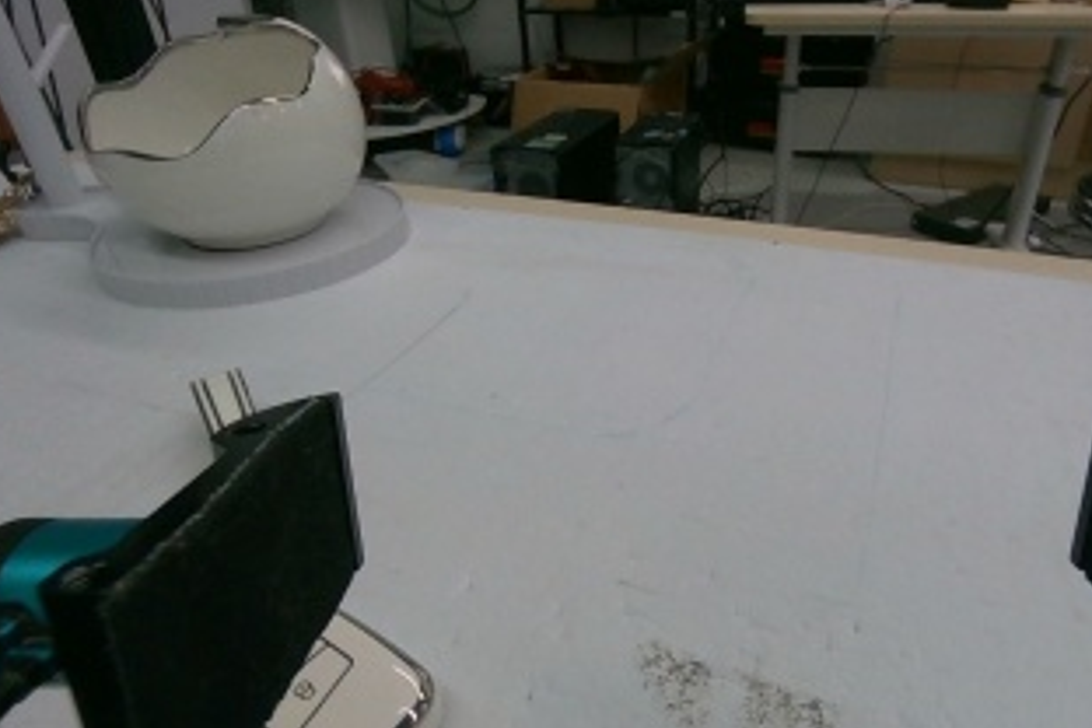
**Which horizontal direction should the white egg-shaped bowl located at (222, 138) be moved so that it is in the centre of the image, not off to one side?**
right

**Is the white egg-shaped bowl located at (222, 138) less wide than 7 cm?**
no

